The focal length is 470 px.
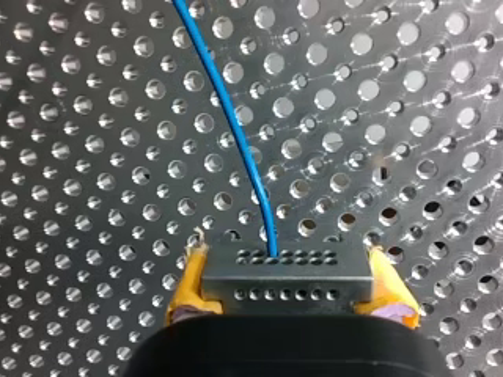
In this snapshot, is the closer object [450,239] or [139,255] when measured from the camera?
[450,239]

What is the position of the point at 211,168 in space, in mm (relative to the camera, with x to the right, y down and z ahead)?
(-20, -10, 239)

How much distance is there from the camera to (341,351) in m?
0.076

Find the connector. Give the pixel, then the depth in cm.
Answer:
(287, 281), 11.2 cm

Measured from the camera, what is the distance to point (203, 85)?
229 millimetres

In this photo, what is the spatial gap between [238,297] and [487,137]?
14.9cm

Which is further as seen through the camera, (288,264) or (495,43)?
(495,43)

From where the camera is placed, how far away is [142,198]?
251 mm

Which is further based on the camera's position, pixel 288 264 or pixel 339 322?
pixel 288 264

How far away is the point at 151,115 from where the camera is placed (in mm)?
238

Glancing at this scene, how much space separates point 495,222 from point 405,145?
5.5cm

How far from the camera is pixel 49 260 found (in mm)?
273

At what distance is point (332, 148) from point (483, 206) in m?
0.074

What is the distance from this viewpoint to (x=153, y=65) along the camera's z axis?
23.2 centimetres

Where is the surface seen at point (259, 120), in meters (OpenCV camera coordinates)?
(0.004, -0.033, 0.227)

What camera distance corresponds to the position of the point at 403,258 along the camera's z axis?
227 millimetres

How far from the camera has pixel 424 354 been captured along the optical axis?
79 mm

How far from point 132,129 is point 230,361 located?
185 millimetres

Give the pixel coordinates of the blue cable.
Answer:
[244,142]
